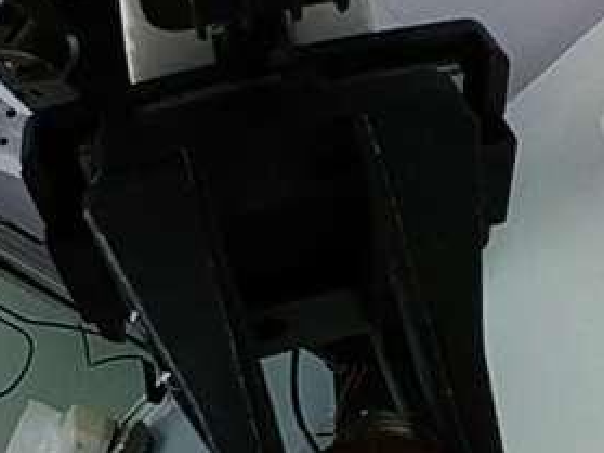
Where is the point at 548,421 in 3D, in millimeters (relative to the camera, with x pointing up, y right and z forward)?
(-106, 136, 386)

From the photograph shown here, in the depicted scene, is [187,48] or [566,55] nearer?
[187,48]

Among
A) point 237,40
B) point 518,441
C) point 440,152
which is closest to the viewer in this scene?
point 440,152

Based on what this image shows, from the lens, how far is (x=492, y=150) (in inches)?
6.35

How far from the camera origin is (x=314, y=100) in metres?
0.139

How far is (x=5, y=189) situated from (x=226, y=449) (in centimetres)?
63.9

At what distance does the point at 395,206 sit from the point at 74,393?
88.3 centimetres

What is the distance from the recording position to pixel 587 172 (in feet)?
1.580

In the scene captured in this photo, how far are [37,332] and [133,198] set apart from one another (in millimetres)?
780

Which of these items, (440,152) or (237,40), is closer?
(440,152)

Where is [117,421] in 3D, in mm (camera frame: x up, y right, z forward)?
(-249, -245, 938)

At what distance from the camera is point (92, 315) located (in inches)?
6.86

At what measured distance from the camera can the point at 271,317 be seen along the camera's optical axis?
16.7cm

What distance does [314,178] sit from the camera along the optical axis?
0.143 meters

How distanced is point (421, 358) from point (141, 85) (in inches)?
3.05

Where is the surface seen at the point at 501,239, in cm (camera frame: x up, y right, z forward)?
(-0.8, 14.1, 51.9)

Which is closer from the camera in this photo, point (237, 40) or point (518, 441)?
point (237, 40)

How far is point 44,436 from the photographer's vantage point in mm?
933

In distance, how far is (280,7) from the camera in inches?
4.41

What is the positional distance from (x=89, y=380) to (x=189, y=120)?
83.2 centimetres

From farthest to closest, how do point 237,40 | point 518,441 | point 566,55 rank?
1. point 566,55
2. point 518,441
3. point 237,40

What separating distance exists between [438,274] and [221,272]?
36 mm

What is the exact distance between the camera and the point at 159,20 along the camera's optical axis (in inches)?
4.33
